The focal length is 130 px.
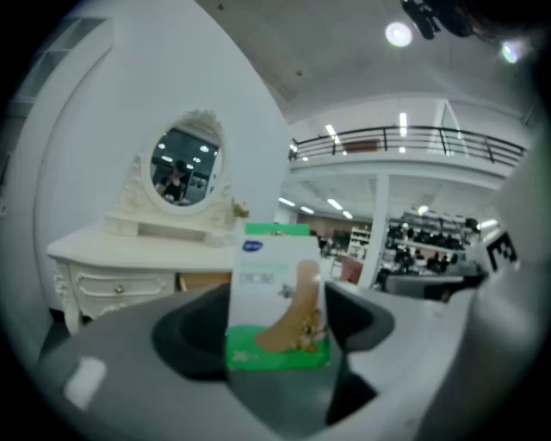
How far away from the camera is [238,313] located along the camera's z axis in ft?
0.247

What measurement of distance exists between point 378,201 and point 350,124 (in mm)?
3412

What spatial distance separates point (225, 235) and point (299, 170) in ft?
10.128

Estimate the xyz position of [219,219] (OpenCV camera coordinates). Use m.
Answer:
(-0.385, -0.017, 0.851)

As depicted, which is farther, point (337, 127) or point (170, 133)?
point (337, 127)

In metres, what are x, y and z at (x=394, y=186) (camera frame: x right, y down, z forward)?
(2.468, -0.729, 2.071)

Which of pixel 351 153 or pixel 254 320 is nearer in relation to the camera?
pixel 254 320

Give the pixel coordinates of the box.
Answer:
(278, 296)

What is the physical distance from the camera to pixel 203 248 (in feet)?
2.076

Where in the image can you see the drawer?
[120,288]

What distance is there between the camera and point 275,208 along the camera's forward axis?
129.3 cm

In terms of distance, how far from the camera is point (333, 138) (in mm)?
2842

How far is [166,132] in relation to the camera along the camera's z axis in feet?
1.758

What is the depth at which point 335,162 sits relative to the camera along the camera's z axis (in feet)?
8.443

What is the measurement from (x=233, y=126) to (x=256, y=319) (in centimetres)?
111.2

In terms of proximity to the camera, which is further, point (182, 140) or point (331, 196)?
point (331, 196)

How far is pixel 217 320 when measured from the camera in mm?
64

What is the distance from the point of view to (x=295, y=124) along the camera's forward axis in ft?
13.286

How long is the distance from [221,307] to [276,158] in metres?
1.320
